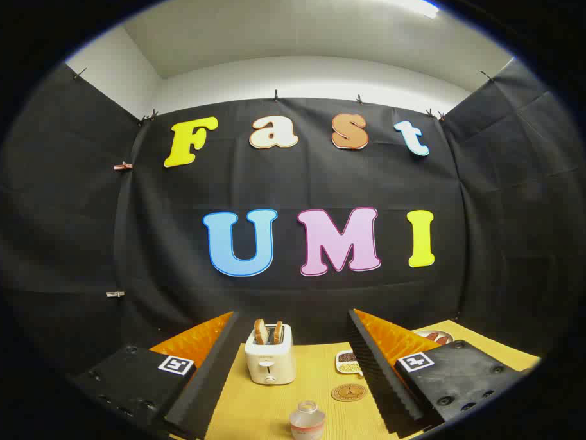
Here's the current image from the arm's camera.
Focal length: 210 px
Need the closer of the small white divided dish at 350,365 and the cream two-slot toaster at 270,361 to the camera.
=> the cream two-slot toaster
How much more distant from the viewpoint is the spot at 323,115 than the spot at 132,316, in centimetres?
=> 29.7 centimeters
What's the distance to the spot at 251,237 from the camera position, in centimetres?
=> 80.4 centimeters
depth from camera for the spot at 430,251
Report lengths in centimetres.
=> 85.8 centimeters
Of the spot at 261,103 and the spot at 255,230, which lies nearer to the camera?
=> the spot at 255,230
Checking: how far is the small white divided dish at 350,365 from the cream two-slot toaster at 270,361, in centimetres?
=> 26.0 centimeters
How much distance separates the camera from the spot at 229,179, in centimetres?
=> 85.6 centimeters
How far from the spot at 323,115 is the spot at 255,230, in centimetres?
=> 75.9 centimeters
